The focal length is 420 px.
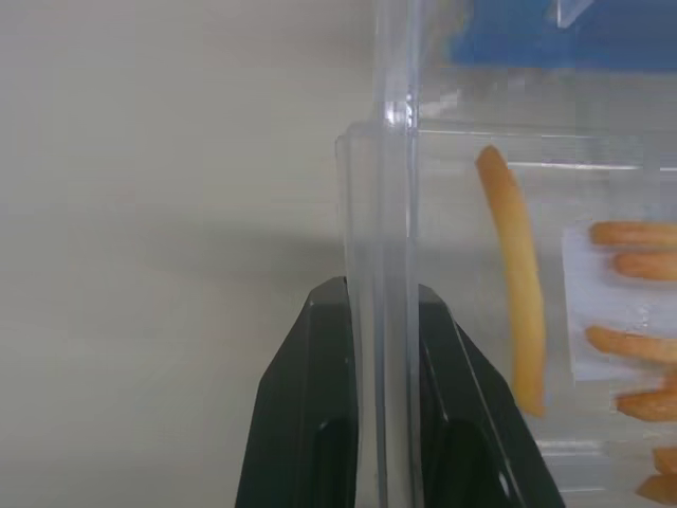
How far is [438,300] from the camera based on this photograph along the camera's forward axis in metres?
0.08

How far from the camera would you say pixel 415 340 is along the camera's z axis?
7.2cm

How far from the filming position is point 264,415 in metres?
0.06

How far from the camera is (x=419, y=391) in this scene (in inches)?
2.63

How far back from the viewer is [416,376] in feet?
0.23

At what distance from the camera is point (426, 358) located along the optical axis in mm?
68

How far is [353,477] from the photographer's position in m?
0.06
